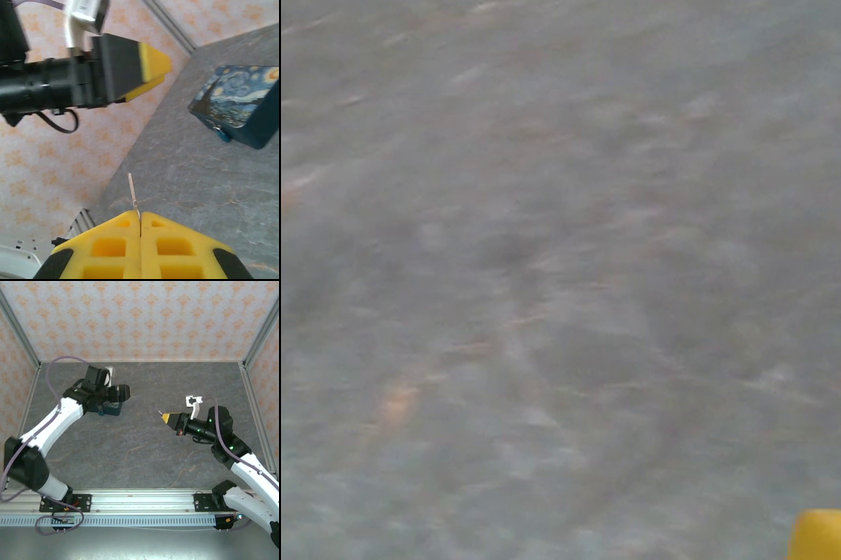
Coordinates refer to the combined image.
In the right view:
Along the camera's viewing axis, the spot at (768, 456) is 41.0 centimetres out.
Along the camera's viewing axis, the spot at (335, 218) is 33.0 centimetres out.
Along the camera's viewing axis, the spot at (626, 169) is 41.7 centimetres out.
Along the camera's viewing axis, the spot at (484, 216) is 36.7 centimetres out.
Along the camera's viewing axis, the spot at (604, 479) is 36.0 centimetres out.
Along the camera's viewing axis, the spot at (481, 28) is 39.7 centimetres out.
